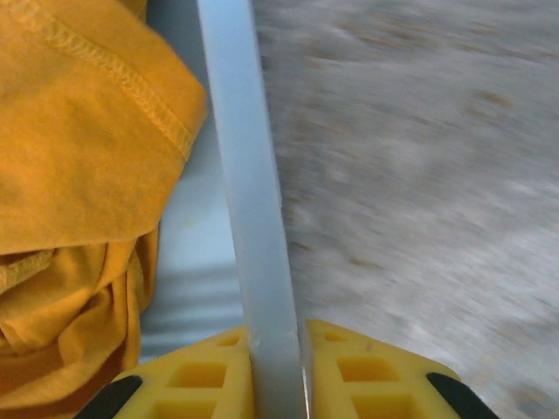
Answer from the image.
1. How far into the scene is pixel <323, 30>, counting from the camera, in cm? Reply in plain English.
Looking through the camera, pixel <323, 30> is about 14.7 cm away.
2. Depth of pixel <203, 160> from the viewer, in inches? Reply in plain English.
Seen from the camera, pixel <203, 160> lies at a depth of 6.2 in.
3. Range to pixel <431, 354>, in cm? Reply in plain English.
Relative to the camera, pixel <431, 354> sits at a depth of 14.5 cm.
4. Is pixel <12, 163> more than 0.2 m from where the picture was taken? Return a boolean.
false
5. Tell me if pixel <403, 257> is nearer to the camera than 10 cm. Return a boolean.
false
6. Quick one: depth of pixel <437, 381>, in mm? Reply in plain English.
In camera coordinates, pixel <437, 381> has a depth of 61 mm.
